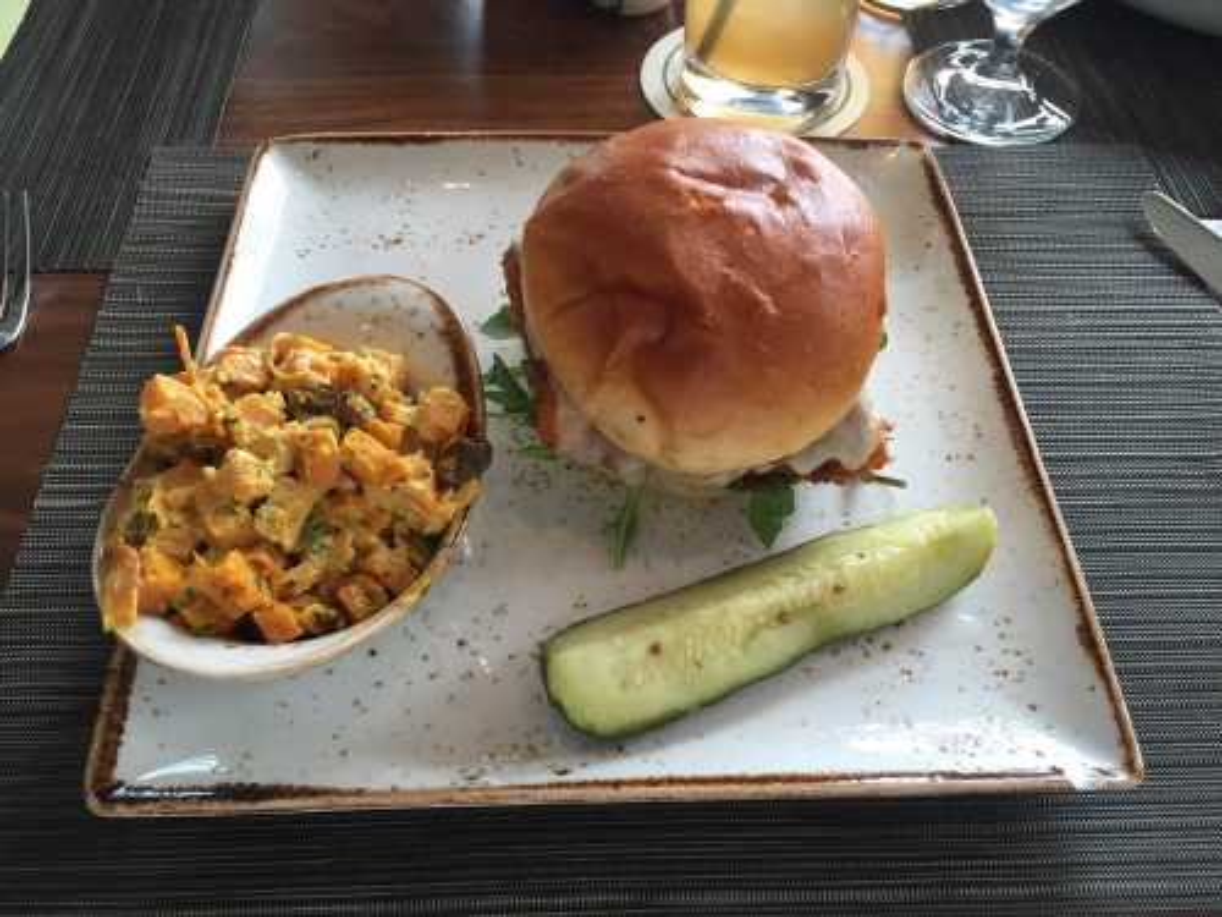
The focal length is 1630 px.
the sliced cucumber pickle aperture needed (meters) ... 0.028
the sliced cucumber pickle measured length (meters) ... 0.127
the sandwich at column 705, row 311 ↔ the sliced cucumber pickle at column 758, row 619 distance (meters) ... 0.084
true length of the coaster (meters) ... 0.087
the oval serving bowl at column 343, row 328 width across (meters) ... 0.099
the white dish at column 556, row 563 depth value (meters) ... 0.470
